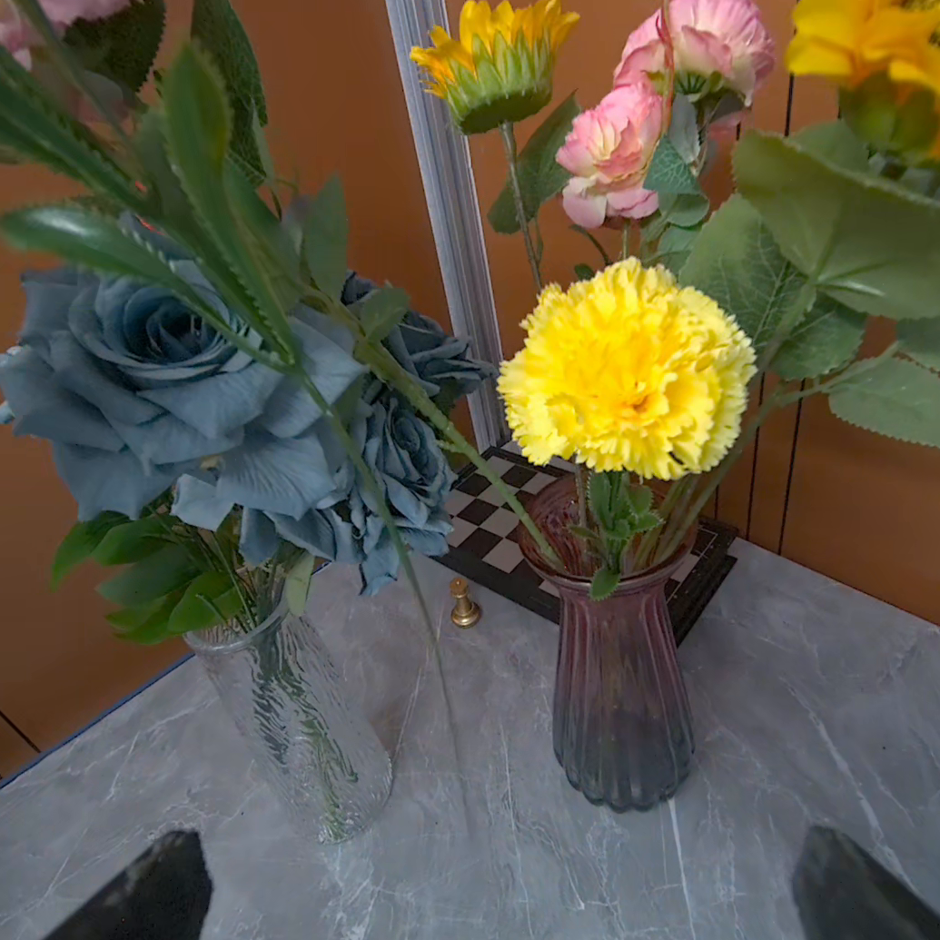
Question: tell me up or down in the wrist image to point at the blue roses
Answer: up

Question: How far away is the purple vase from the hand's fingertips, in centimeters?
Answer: 29.1

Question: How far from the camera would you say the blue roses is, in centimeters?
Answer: 17.2

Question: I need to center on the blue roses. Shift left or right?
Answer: left

